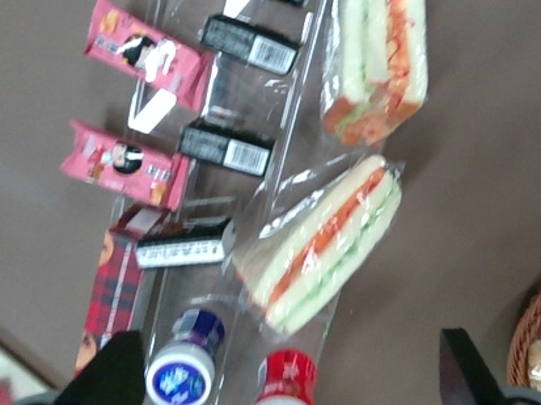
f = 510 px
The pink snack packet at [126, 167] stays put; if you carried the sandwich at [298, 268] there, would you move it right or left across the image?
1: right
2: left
2
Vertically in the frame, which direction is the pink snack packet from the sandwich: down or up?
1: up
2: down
1
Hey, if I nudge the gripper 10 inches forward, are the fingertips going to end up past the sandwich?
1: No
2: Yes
2
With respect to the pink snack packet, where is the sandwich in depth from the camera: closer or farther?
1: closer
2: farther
1
